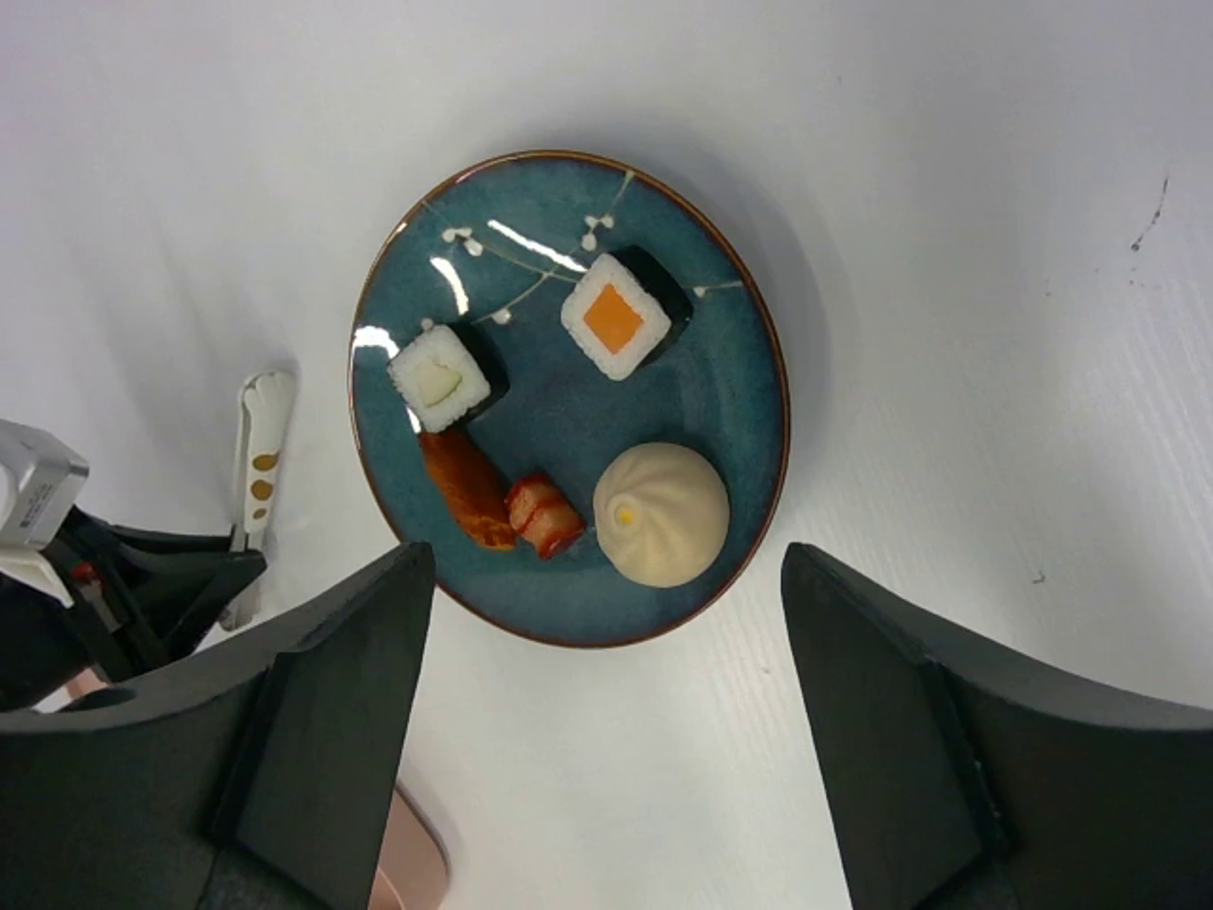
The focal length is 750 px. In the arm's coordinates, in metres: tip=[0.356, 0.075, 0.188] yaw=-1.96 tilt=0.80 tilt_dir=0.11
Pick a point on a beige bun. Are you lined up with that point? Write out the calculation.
Beige bun: at (662, 514)
Where the gripper would land if lowered straight down: (782, 445)
Error right in the image ≈ -0.041 m
Error up in the image ≈ -0.027 m
Image right, in the arm's axes = (cos(yaw), sin(yaw)) = (cos(-1.96), sin(-1.96)) = (-0.379, -0.925)
Image up, in the arm's axes = (-sin(yaw), cos(yaw)) = (0.925, -0.379)
Move = error right × image right + error up × image up = -0.041 × (-0.379, -0.925) + (-0.027) × (0.925, -0.379) = (-0.009, 0.048) m
Target = tip + move = (0.356, 0.075) + (-0.009, 0.048) = (0.347, 0.123) m
Length of the move = √((-0.009)² + 0.048²) = 0.049 m
Lined up (within 0.02 m)? 0.049 ≥ 0.02, so no
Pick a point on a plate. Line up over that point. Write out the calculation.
Plate: at (740, 399)
Where the gripper would land if lowered straight down: (782, 445)
Error right in the image ≈ -0.019 m
Error up in the image ≈ 0.016 m
Image right, in the arm's axes = (cos(yaw), sin(yaw)) = (cos(-1.96), sin(-1.96)) = (-0.379, -0.925)
Image up, in the arm's axes = (-sin(yaw), cos(yaw)) = (0.925, -0.379)
Move = error right × image right + error up × image up = -0.019 × (-0.379, -0.925) + 0.016 × (0.925, -0.379) = (0.022, 0.012) m
Target = tip + move = (0.356, 0.075) + (0.022, 0.012) = (0.378, 0.087) m
Length of the move = √(0.022² + 0.012²) = 0.025 m
Lined up before the move (within 0.02 m)? 0.025 ≥ 0.02, so no
